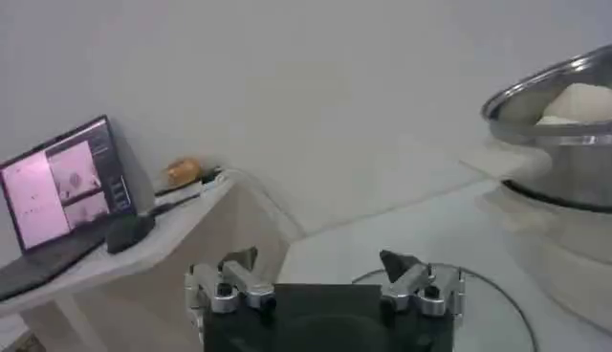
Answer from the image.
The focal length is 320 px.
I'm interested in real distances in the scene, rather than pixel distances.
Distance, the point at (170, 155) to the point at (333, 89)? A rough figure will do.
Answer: Approximately 16 inches.
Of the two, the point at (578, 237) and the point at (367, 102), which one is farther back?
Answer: The point at (367, 102).
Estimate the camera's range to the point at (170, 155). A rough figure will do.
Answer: Approximately 29 inches.
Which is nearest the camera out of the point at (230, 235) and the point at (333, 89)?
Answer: The point at (333, 89).
